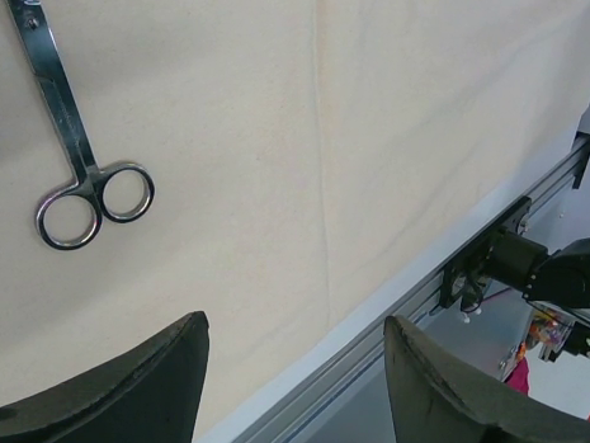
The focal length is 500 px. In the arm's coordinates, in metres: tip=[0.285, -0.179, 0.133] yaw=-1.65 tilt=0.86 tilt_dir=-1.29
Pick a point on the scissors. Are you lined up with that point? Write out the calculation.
Scissors: pixel (90, 183)
Spot straight below the gripper: (108, 197)
Gap right in the image ≈ -0.006 m
Gap up in the image ≈ 0.010 m
Image right, in the arm's axes = (cos(yaw), sin(yaw)) = (cos(-1.65), sin(-1.65)) = (-0.079, -0.997)
Image up, in the arm's axes = (-sin(yaw), cos(yaw)) = (0.997, -0.079)
Move = gap right × image right + gap up × image up = -0.006 × (-0.079, -0.997) + 0.010 × (0.997, -0.079) = (0.010, 0.005) m
Goal = tip + move = (0.285, -0.179) + (0.010, 0.005) = (0.295, -0.174) m
Length of the move = √(0.010² + 0.005²) = 0.011 m
Lined up (within 0.02 m)? 0.011 < 0.02, so yes
